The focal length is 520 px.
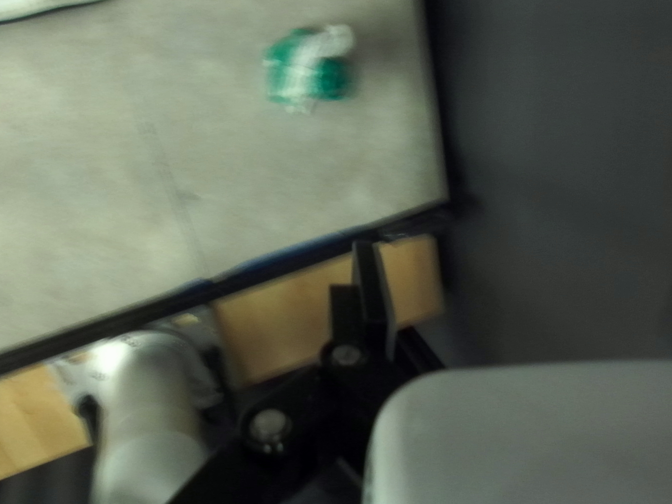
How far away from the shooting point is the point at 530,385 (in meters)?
0.082

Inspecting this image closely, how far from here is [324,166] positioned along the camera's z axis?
0.574 meters

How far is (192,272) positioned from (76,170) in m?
0.161

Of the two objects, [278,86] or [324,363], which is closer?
[324,363]

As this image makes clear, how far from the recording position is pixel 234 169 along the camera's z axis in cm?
54.1

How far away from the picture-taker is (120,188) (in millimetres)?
510

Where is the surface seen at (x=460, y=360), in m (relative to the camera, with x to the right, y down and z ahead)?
(0.183, 0.161, 0.781)

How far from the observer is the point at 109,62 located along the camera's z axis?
463mm

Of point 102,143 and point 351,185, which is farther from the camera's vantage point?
point 351,185

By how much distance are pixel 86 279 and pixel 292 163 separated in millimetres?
252

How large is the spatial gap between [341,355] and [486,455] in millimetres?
42

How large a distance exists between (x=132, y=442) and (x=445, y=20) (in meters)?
0.511

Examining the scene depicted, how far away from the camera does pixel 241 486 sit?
0.089 metres

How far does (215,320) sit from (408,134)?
1.015 ft

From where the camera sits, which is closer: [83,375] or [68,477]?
[83,375]

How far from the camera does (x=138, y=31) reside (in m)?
0.461

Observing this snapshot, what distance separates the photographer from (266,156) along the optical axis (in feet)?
1.797

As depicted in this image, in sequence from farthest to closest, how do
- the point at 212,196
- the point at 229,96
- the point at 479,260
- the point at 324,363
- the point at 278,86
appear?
the point at 479,260
the point at 212,196
the point at 229,96
the point at 278,86
the point at 324,363

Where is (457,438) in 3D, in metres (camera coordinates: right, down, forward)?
(0.017, 0.026, 0.074)

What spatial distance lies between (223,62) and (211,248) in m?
0.197

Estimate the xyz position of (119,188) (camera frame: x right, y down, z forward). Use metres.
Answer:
(-0.219, -0.064, 0.510)

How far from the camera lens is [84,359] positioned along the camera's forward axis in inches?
22.10

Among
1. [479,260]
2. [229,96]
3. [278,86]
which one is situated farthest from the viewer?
[479,260]
